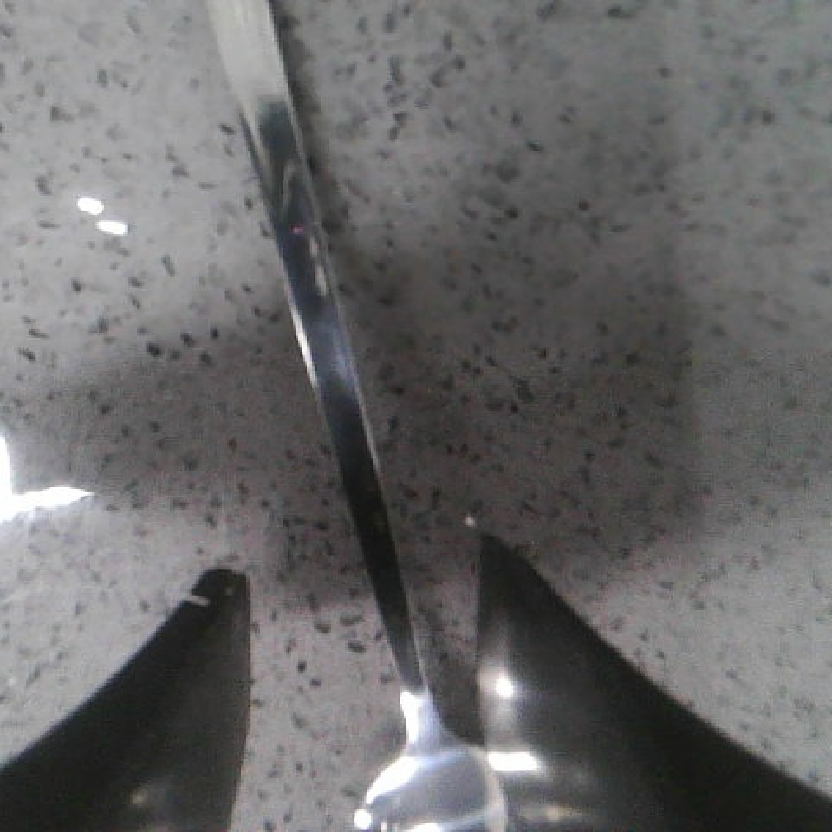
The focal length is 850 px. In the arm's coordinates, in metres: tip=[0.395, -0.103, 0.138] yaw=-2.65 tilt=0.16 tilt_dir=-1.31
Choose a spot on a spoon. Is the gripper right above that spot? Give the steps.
Spoon: pixel (441, 787)
Spot straight below the gripper: (367, 554)
Gap right in the picture ≈ 0.013 m
Gap up in the picture ≈ -0.046 m
Picture right, in the arm's axes = (cos(yaw), sin(yaw)) = (cos(-2.65), sin(-2.65)) = (-0.882, -0.472)
Picture up, in the arm's axes = (-sin(yaw), cos(yaw)) = (0.472, -0.882)
Move = gap right × picture right + gap up × picture up = 0.013 × (-0.882, -0.472) + (-0.046) × (0.472, -0.882) = (-0.033, 0.034) m
New position = tip + move = (0.395, -0.103) + (-0.033, 0.034) = (0.362, -0.069) m
Distance to move = √((-0.033)² + 0.034²) = 0.047 m
Lined up (within 0.02 m)? 0.047 ≥ 0.02, so no
